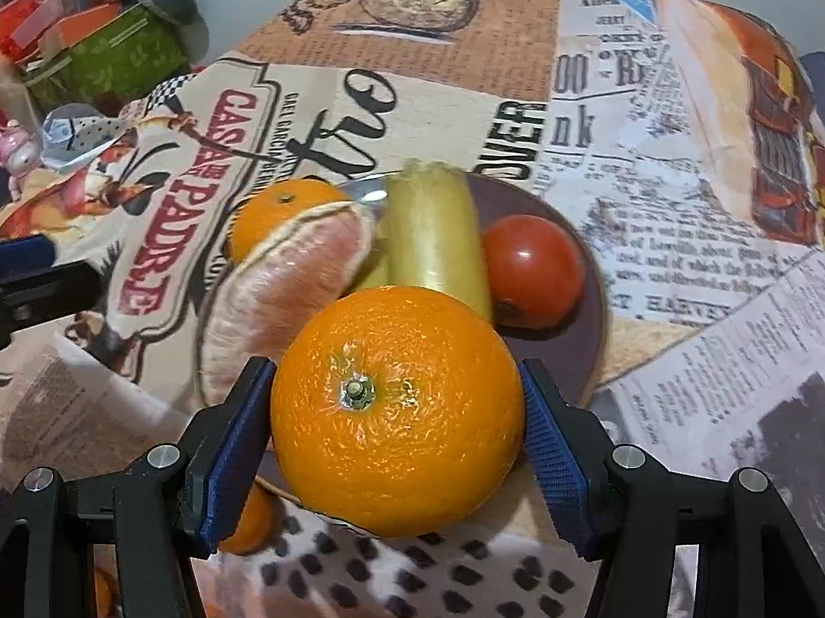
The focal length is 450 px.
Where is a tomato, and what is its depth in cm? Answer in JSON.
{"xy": [533, 269], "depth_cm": 17.1}
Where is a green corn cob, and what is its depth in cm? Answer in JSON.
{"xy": [434, 239], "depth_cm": 16.8}
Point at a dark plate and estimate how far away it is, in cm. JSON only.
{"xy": [592, 328], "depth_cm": 17.3}
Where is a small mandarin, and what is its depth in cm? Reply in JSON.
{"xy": [250, 526], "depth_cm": 14.1}
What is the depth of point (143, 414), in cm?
20.1
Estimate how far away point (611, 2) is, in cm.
38.8
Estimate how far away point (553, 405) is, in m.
0.091
